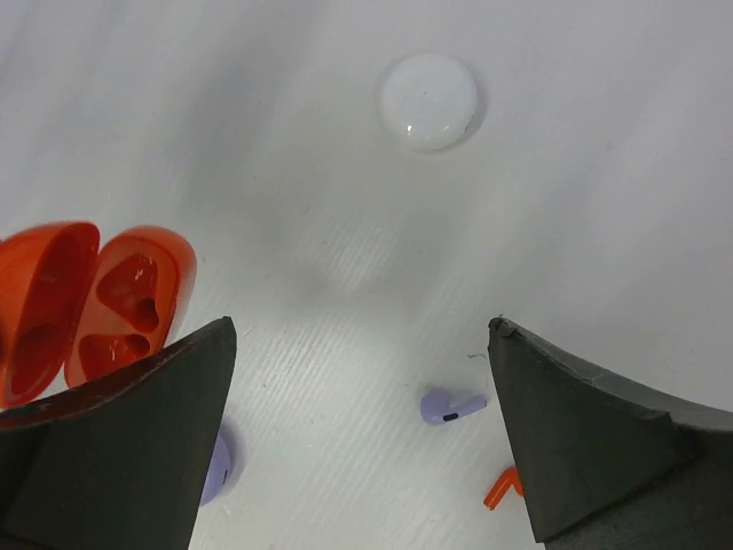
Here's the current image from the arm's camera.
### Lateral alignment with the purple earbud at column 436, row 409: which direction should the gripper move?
Right.

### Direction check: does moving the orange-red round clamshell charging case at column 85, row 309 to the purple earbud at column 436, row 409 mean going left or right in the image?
Right.

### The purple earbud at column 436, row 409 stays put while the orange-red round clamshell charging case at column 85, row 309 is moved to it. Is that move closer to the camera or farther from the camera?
Farther.

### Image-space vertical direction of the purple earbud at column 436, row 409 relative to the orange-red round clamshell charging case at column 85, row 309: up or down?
Down.

